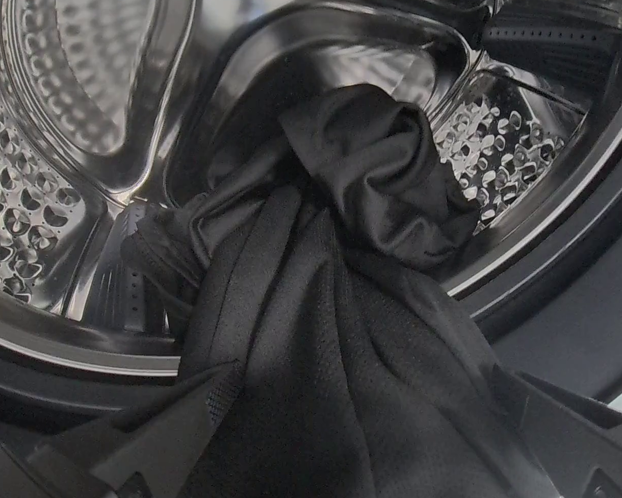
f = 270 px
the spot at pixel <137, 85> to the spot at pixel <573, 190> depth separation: 0.107m
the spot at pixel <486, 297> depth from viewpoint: 0.100m
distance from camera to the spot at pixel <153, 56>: 0.172m
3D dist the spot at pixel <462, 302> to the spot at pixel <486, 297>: 0.011m
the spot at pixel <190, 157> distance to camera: 0.243m
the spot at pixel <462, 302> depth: 0.108m
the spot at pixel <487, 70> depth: 0.221m
